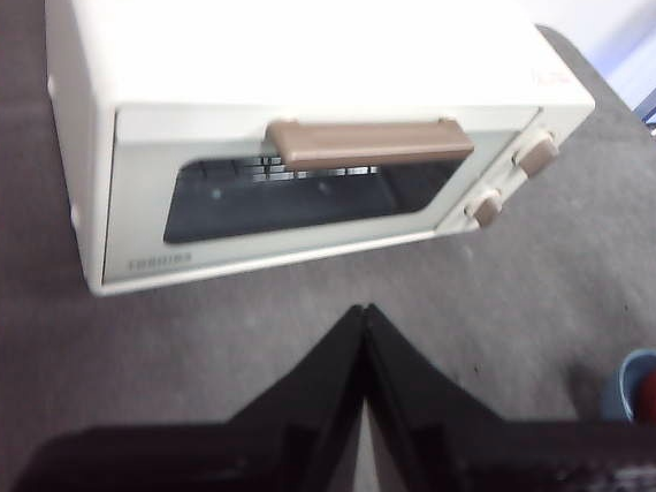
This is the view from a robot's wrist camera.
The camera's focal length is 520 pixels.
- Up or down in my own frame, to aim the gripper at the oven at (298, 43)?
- up
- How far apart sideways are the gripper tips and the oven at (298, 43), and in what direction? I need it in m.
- left by 0.039 metres
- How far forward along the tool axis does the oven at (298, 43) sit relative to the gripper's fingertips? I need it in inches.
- 8.7 inches
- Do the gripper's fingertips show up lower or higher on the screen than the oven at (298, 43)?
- lower
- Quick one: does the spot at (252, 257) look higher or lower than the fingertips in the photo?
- higher
